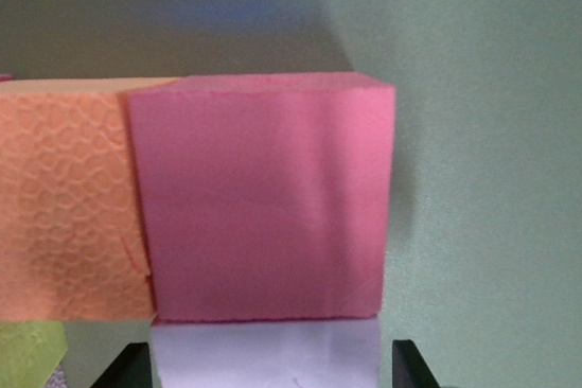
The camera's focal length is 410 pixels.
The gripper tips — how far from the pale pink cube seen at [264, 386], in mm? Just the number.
49
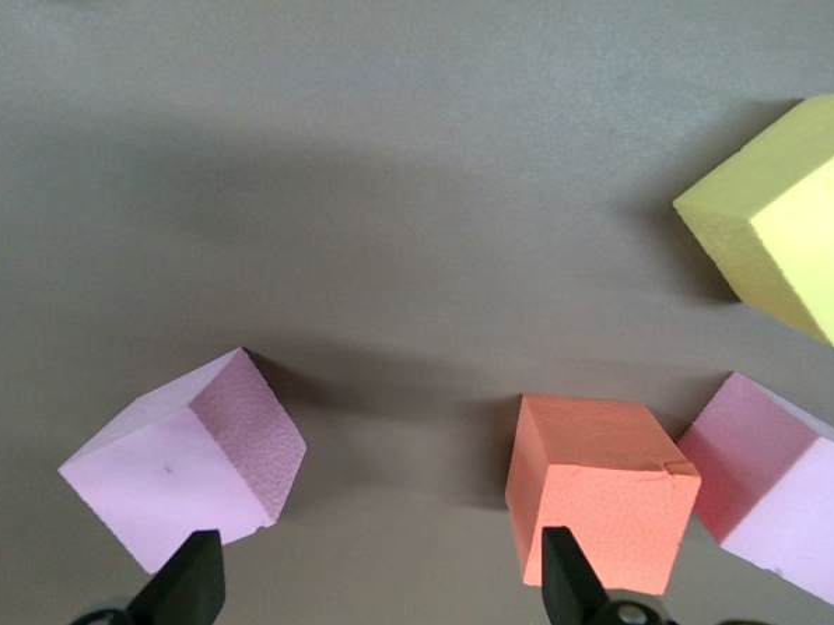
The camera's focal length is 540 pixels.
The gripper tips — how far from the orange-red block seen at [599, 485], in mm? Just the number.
90
